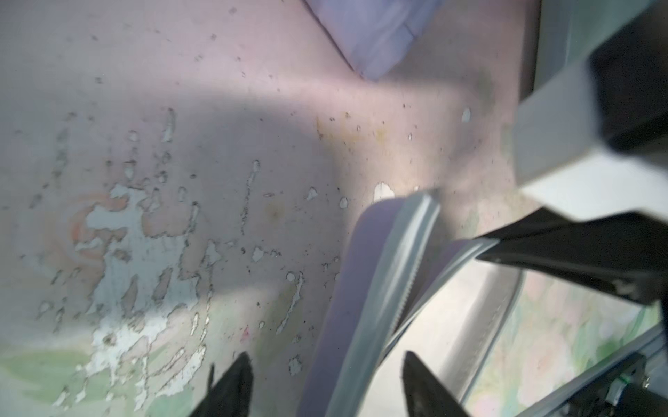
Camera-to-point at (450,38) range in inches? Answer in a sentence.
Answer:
The depth is 6.9 inches.
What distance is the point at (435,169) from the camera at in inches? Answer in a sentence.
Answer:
The depth is 7.2 inches.
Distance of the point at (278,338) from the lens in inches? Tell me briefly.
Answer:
Looks like 5.9 inches.
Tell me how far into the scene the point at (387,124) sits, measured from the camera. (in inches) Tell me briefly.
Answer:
About 6.4 inches from the camera.
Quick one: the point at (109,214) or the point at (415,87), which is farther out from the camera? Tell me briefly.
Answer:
The point at (415,87).
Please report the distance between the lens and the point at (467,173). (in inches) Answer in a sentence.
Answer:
That's 7.7 inches.
